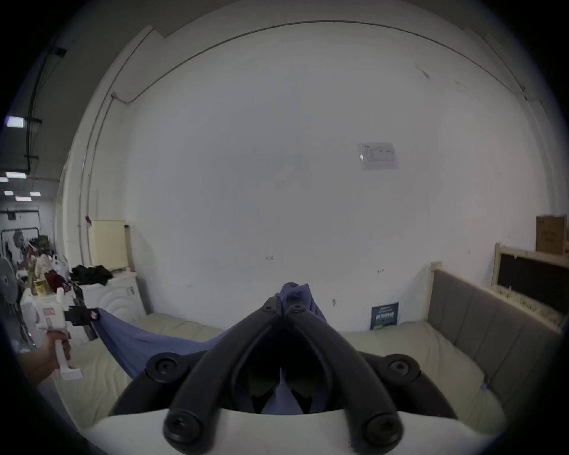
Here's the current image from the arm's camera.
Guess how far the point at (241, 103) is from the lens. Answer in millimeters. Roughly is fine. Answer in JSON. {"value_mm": 951}
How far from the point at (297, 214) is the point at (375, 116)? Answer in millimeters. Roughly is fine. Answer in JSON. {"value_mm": 803}
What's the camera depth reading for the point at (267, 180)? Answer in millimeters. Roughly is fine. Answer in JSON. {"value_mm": 933}
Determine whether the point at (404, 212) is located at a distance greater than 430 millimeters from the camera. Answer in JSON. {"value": true}
